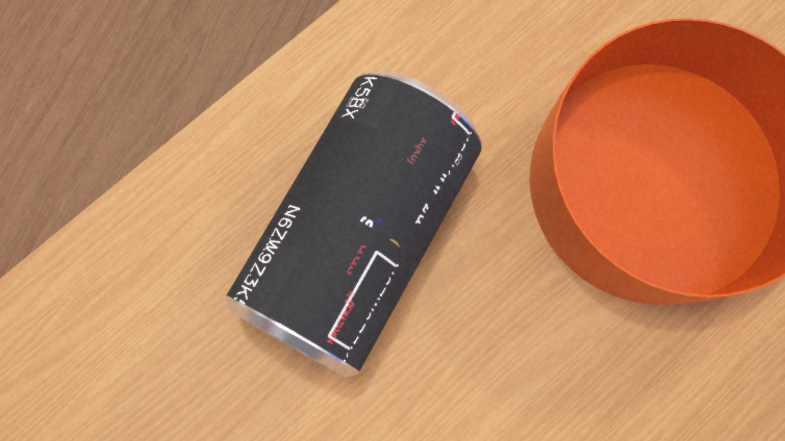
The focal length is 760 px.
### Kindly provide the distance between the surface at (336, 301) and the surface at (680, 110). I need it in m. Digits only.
0.205

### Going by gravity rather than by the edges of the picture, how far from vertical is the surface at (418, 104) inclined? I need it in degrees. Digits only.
88

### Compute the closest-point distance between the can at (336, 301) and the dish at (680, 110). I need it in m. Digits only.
0.028

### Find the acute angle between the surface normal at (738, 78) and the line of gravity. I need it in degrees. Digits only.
87

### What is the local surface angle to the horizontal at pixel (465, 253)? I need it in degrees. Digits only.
0

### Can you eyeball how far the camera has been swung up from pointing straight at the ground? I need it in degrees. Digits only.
13

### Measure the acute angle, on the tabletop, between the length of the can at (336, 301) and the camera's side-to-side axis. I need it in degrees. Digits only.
61

